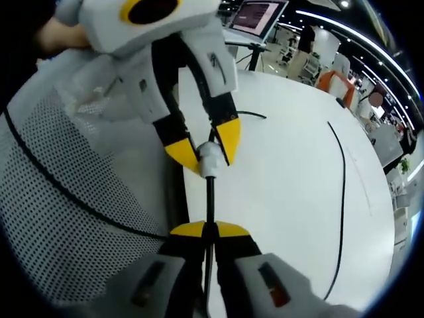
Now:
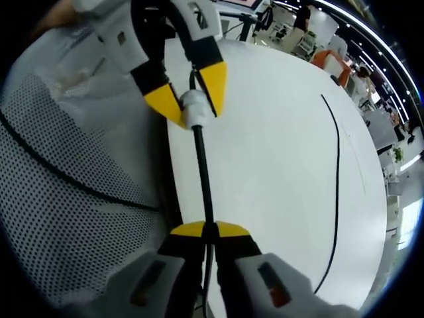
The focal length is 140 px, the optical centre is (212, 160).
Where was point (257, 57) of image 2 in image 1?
[266, 87]
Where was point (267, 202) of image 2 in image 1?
[274, 232]
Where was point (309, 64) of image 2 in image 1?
[315, 89]
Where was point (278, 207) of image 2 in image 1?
[284, 236]
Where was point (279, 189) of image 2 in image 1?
[285, 220]
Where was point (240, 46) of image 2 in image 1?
[249, 75]
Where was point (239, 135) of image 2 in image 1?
[249, 170]
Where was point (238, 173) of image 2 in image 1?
[247, 206]
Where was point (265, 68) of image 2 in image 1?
[273, 99]
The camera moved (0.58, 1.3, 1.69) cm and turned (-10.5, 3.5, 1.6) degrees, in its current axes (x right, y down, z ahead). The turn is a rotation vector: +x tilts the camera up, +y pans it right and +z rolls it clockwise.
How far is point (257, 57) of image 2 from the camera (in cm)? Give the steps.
Same point in image 1: (266, 87)
Lens distortion: too large to triangulate
Estimated depth ≈ 37.2 cm
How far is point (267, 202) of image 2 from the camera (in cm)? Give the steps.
Same point in image 1: (274, 232)
Lens distortion: too large to triangulate
Estimated depth ≈ 19.3 cm
